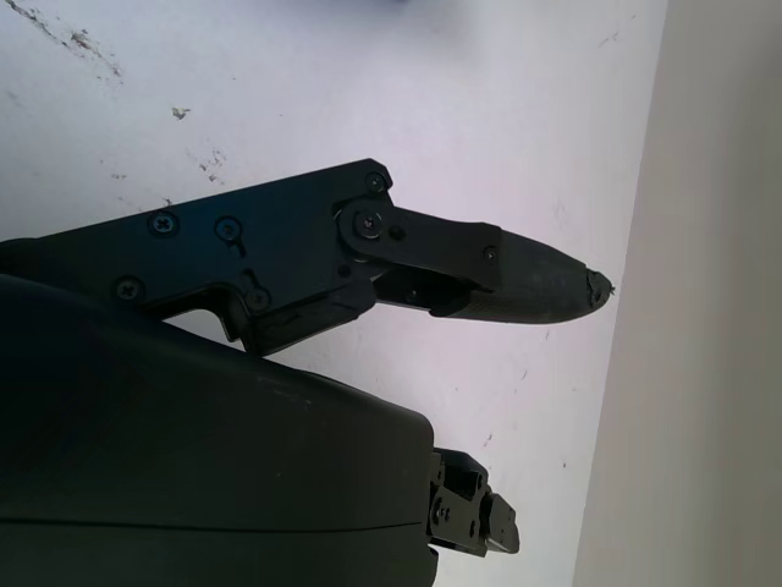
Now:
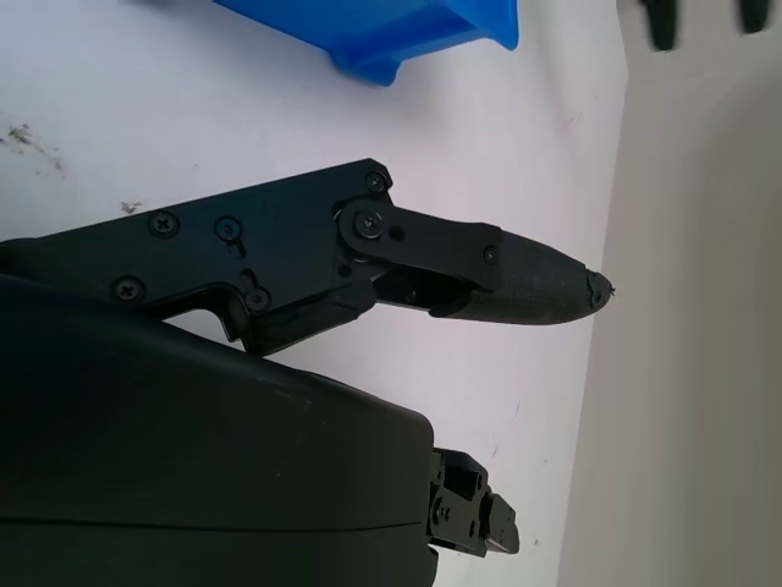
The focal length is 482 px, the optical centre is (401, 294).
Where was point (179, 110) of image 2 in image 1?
[219, 23]
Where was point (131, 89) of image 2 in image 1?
[174, 0]
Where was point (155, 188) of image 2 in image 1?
[203, 99]
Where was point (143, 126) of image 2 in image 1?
[188, 37]
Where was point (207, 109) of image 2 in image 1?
[245, 23]
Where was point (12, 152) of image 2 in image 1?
[75, 56]
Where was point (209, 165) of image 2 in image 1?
[251, 79]
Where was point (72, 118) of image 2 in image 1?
[124, 26]
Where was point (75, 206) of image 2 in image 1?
[132, 111]
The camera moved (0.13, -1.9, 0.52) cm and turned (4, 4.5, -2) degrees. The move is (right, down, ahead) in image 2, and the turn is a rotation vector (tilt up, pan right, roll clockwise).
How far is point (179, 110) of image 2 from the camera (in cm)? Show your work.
Match in image 1: (219, 23)
Lens distortion: small
With the camera's turn undone = (219, 23) rotated by (-4, -4.5, 2) degrees = (191, 51)
Disparity in y = 51 − 110 = -59 px
Pixels from centre = 51 − 294 = -243 px
Depth = (focal length × move down − pixels from centre × move ahead) ÷ disparity = (482 × (-1.9) − (-243) × 0.52) ÷ (-59) = (-915.8 − (-126.36)) ÷ (-59) = -789.44 ÷ (-59) = 13.4 cm
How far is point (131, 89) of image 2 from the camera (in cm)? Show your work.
Match in image 1: (174, 0)
Lens distortion: small
With the camera's turn undone = (174, 0) rotated by (-4, -4.5, 2) degrees = (146, 26)
Disparity in y = 26 − 89 = -63 px
Pixels from centre = 26 − 294 = -268 px
Depth = (focal length × move down − pixels from centre × move ahead) ÷ disparity = (482 × (-1.9) − (-268) × 0.52) ÷ (-63) = (-915.8 − (-139.36)) ÷ (-63) = -776.44 ÷ (-63) = 12.3 cm
